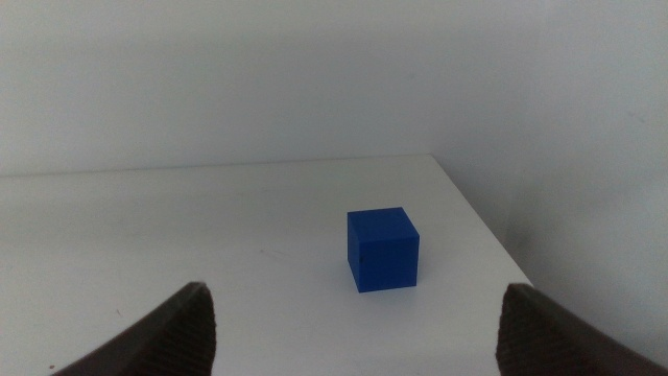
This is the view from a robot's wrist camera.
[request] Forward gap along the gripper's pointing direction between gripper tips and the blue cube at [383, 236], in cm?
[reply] 24.5cm
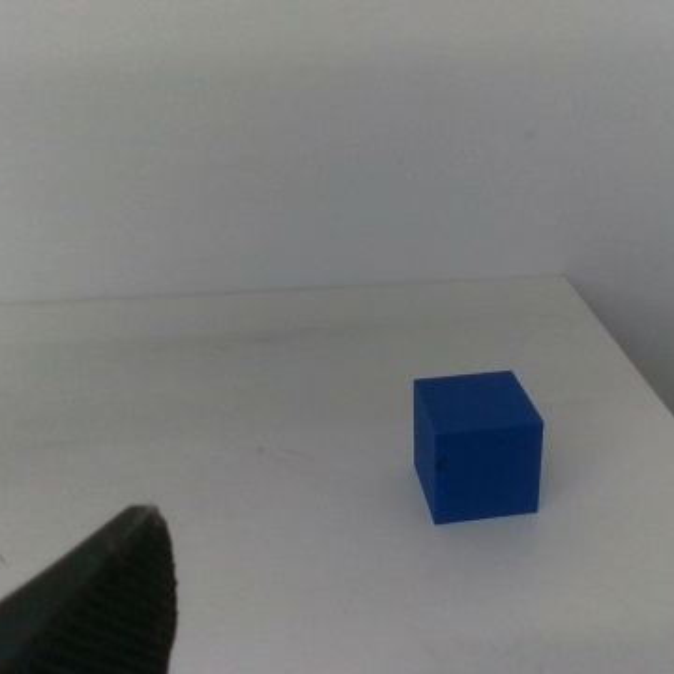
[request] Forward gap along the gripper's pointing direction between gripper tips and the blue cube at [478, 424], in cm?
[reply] 24.6cm
